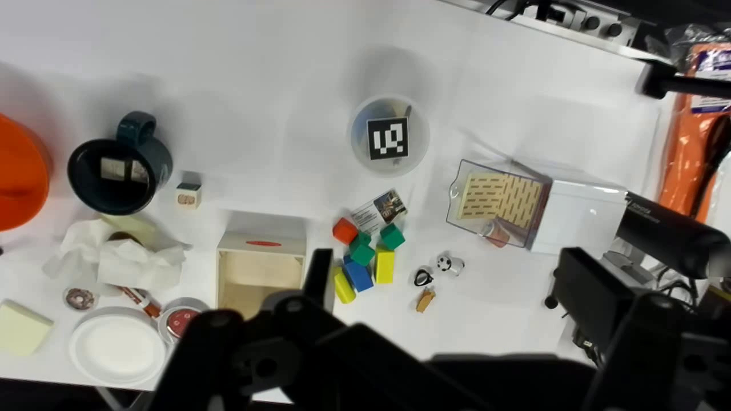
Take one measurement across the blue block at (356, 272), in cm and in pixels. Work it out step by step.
Physical size ≈ 6.7 cm
Edge pixels: (348, 255), (365, 289)
Size in the image = √((365 − 348)² + (289 − 255)²) = 38 px
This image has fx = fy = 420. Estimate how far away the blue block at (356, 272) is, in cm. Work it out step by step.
Depth = focal length × physical size ÷ size in the image = 420 × 6.7 ÷ 38 = 74.1 cm
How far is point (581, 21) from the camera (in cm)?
85.7
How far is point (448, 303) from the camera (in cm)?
78.2
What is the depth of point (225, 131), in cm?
61.9
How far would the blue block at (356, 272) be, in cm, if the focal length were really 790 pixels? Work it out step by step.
Depth = focal length × physical size ÷ size in the image = 790 × 6.7 ÷ 38 = 139.3 cm
